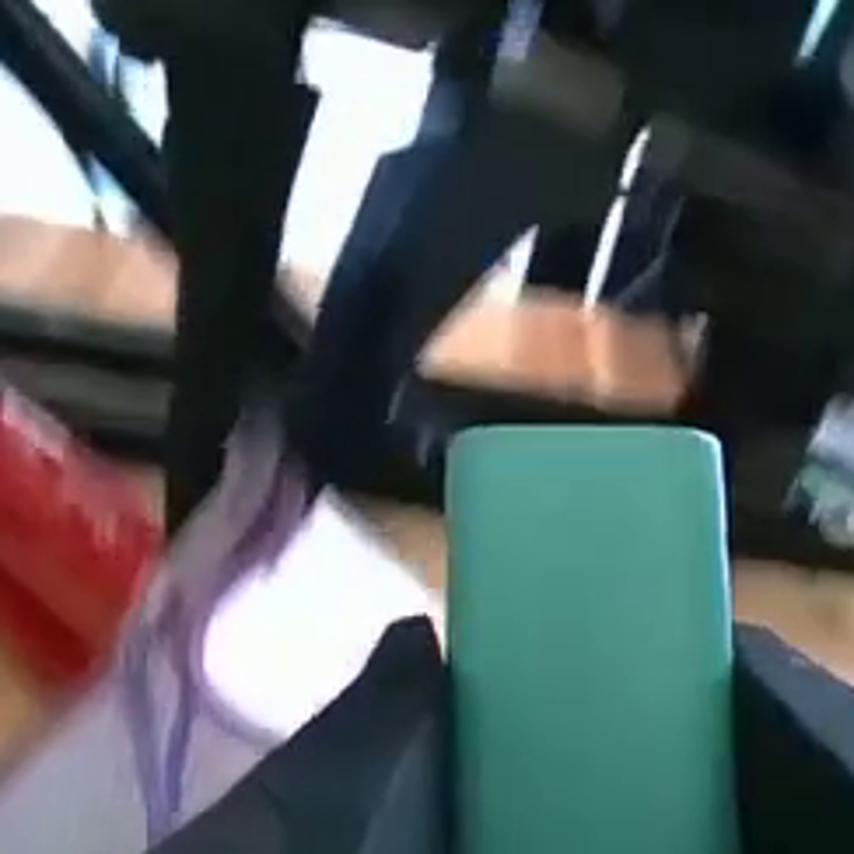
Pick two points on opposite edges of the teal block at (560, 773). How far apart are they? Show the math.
Real span: about 2.3 cm
Edges: (455, 775), (731, 771)
Span in pixels = sqrt((731 - 455)^2 + (775 - 771)^2) = 276 px
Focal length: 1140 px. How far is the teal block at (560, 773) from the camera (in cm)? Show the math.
Distance = focal length * real span / span in pixels = 1140 * 2.3 / 276 = 9.5 cm
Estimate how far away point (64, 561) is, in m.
0.330
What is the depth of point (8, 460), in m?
0.346
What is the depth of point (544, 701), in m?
0.094
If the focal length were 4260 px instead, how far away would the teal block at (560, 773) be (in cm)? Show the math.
Distance = focal length * real span / span in pixels = 4260 * 2.3 / 276 = 35.5 cm
